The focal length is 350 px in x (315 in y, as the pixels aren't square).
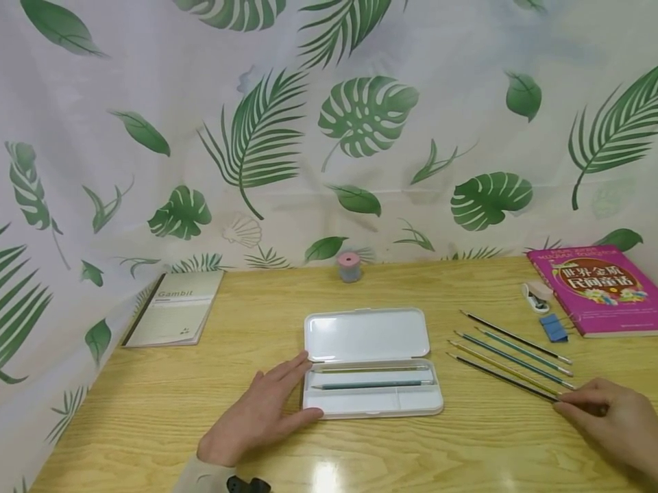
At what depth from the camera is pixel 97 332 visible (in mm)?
609

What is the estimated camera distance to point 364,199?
0.643 meters

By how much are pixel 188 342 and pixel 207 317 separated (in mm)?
63

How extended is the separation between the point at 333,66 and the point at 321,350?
0.471m

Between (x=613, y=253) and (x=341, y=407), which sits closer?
(x=341, y=407)

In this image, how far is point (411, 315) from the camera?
59.2cm

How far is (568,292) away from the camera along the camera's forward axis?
63.4 centimetres

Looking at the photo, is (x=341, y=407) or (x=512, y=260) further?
(x=512, y=260)

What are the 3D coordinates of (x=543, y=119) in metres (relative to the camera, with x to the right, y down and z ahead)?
(0.322, -0.212, 0.532)

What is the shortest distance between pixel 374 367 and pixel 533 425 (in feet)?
0.752

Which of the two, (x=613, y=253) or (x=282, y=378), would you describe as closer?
(x=282, y=378)

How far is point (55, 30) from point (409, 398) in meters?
0.694

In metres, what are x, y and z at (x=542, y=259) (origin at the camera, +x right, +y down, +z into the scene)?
(0.434, 0.028, 0.720)

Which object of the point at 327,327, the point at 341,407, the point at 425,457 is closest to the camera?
the point at 425,457

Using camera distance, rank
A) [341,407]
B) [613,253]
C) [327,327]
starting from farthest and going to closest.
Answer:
1. [613,253]
2. [327,327]
3. [341,407]

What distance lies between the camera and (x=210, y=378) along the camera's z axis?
0.588 meters

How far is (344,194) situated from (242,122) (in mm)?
213

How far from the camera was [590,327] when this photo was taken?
0.578 meters

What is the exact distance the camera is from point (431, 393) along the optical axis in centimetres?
51.8

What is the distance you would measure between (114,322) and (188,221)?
0.807 feet

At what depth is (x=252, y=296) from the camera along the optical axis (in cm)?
73.0

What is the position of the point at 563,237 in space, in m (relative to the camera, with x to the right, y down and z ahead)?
(0.476, -0.020, 0.717)

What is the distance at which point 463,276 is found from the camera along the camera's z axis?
715 millimetres
